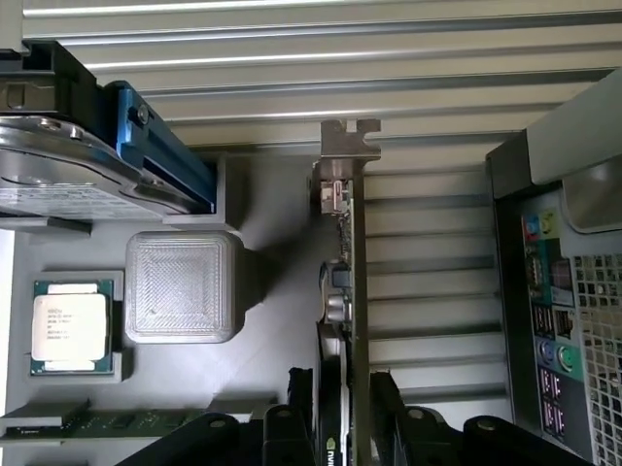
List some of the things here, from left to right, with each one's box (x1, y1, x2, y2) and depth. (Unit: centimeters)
1. hard drive: [0, 41, 217, 220]; 10.3 cm
2. CPU processor chip: [31, 293, 108, 370]; 21.7 cm
3. clear plastic container: [125, 231, 246, 344]; 9.5 cm

